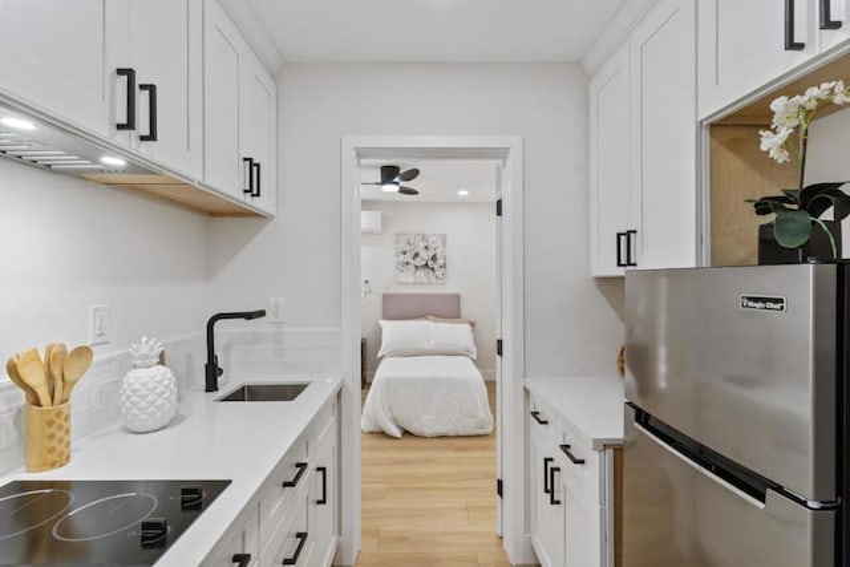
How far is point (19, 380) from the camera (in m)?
1.159
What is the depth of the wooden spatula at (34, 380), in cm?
118.4
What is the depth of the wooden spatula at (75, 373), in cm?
125.8
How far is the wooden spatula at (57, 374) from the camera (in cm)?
122.9
